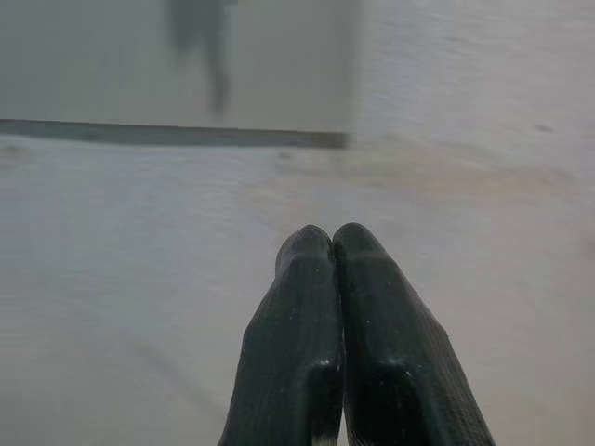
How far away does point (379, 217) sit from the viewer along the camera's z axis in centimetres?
21.5

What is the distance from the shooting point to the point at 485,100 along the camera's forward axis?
18.1 centimetres

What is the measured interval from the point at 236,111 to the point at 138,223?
97mm

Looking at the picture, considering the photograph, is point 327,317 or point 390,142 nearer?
point 327,317

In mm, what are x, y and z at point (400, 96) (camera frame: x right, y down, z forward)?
(51, -60, 182)

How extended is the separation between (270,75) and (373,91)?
0.051m

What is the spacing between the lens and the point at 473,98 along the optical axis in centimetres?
18.1

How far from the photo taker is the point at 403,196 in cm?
20.8

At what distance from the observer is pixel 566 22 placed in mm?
163

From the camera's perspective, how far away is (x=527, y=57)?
0.170 m

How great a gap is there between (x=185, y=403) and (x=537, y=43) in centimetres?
33.3

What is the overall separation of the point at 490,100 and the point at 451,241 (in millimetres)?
80

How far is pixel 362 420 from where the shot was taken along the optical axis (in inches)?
2.46

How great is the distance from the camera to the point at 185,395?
0.294m

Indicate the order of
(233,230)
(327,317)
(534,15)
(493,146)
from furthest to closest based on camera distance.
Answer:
(233,230), (493,146), (534,15), (327,317)

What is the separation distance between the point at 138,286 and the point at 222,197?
0.093 meters

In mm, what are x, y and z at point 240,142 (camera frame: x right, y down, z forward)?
(-31, -40, 199)

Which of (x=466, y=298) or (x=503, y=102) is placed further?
(x=466, y=298)

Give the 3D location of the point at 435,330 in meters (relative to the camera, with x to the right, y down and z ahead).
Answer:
(0.024, 0.019, 0.064)

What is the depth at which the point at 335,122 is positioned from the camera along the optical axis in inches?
7.47

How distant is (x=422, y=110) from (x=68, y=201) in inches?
8.31

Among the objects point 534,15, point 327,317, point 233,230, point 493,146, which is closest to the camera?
point 327,317

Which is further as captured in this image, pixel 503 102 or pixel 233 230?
pixel 233 230
